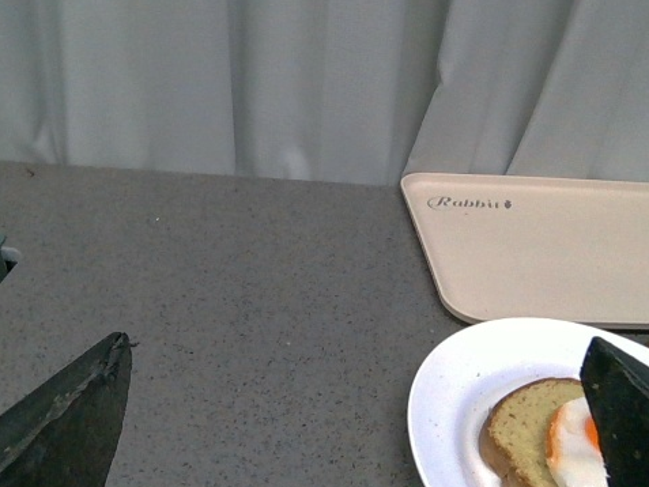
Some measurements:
- For the spot at [329, 367] and the spot at [211, 434], which is farther from the camera?
- The spot at [329, 367]
- distance camera the spot at [528, 433]
- Roughly 303 millimeters
- Say whether the spot at [453, 431] is located less than 600 millimeters from the camera that shot this.
- Yes
- Looking at this photo, what's the depth of the spot at [422, 286]?
- Roughly 504 millimeters
- From where this photo was taken, how far away is the spot at [340, 10]?
- Roughly 560 millimeters
- Please tell me the depth of the spot at [448, 283] as seen from the camera.
- Roughly 508 millimeters
